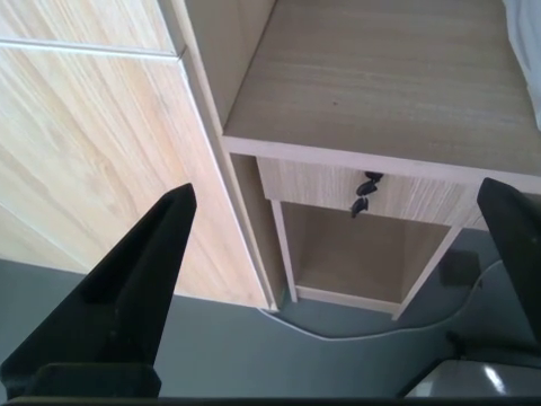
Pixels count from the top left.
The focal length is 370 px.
**How far apart are the counter at pixel (x=392, y=78) and the surface at (x=3, y=31) in real space, point to point?**
0.390 m

**What's farther from the viewpoint: the counter at pixel (x=392, y=78) or the surface at (x=102, y=61)?**
the counter at pixel (x=392, y=78)

**Which sits further from the lens, the surface at (x=316, y=263) or the surface at (x=473, y=17)?**
the surface at (x=316, y=263)

